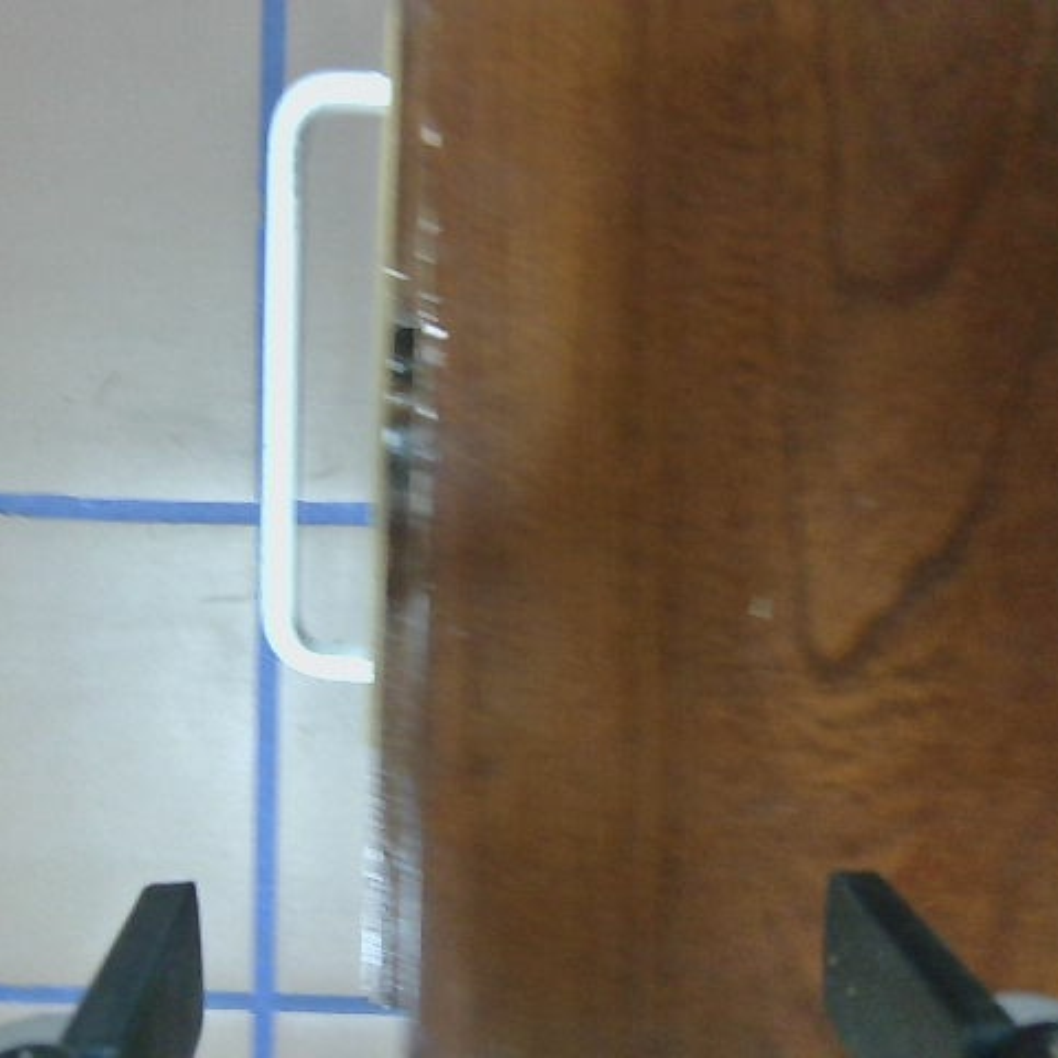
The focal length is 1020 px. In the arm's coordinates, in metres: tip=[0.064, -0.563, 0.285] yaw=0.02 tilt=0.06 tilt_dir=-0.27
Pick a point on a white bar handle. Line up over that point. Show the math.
White bar handle: pixel (276, 512)
Going straight down, the gripper lands at: (458, 716)
Gap right in the image: about -0.062 m
Gap up in the image: about 0.031 m
Image right, in the arm's axes = (cos(yaw), sin(yaw)) = (cos(0.02), sin(0.02)) = (1.000, 0.020)
Image up, in the arm's axes = (-sin(yaw), cos(yaw)) = (-0.020, 1.000)
Move = gap right * image right + gap up * image up = -0.062 * (1.000, 0.020) + 0.031 * (-0.020, 1.000) = (-0.063, 0.030) m
Goal = tip + move = (0.064, -0.563) + (-0.063, 0.030) = (0.001, -0.533) m
Distance to move = sqrt((-0.063)^2 + 0.030^2) = 0.070 m
Already lined up (within 0.02 m)? 0.070 >= 0.02, so no
